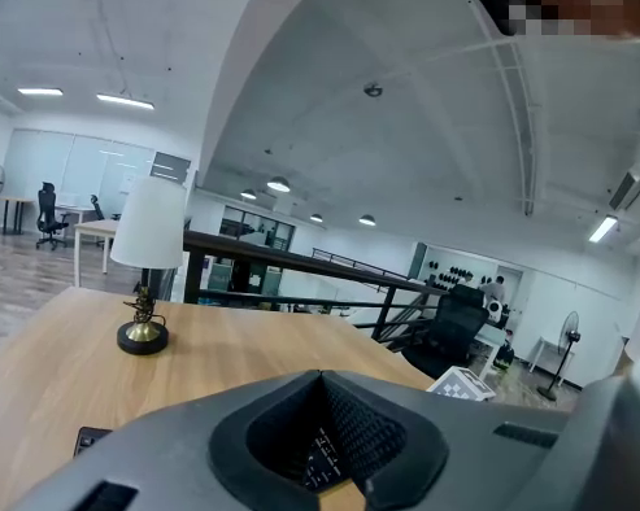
How much further away from here is the spot at column 325, row 330 than the spot at column 159, row 393? A rough figure will do.
2 feet
The spot at column 303, row 154 is how far from the camera? A rough figure will do.
15 feet
What's the z-distance of the spot at column 470, row 330 from the camera? A rough figure will do.
5 feet
Farther one, the spot at column 461, row 346 or the spot at column 365, row 125?
the spot at column 365, row 125
Tell me how far into the scene the spot at column 323, row 152 sits, measured from the camera. A rough figure will do.
14 feet
